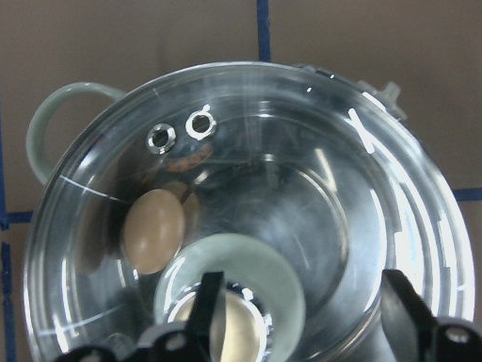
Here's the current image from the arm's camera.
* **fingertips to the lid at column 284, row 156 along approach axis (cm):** 14.6
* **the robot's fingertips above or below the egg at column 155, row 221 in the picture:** below
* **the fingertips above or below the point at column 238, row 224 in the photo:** below
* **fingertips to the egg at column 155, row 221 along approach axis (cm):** 13.9
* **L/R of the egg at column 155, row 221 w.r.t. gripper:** left
